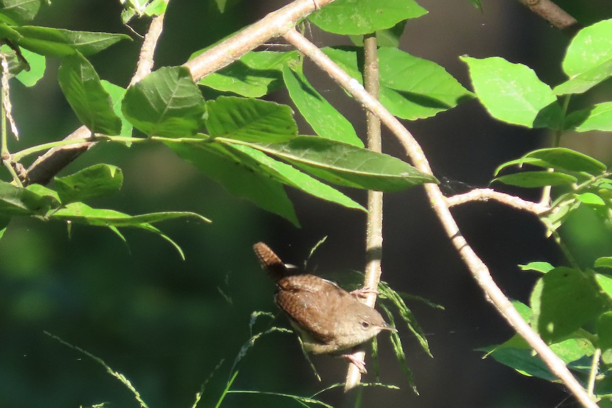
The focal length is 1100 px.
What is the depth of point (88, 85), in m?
0.51
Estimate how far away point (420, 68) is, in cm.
71.2
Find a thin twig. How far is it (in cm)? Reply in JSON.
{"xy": [371, 203], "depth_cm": 69.0}
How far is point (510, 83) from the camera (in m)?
0.56
